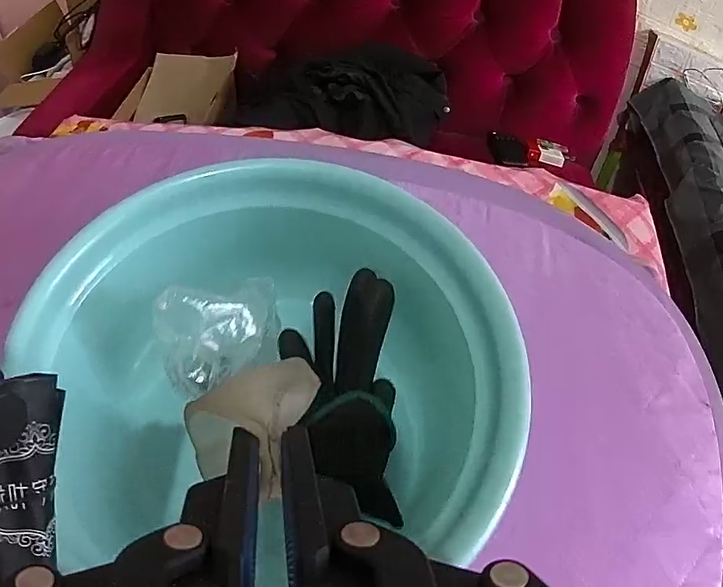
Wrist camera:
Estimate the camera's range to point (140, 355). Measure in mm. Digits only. 288
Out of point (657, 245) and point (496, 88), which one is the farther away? point (496, 88)
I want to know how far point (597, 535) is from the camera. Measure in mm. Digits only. 254
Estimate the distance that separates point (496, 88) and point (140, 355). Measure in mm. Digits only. 939
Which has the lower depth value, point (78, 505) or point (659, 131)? point (78, 505)
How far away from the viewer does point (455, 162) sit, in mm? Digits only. 466
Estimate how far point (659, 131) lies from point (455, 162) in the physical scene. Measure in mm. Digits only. 873
